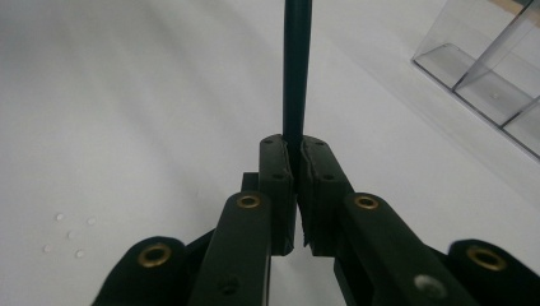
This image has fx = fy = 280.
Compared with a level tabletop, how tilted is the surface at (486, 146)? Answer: 0°
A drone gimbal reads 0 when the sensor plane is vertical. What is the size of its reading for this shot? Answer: 56°
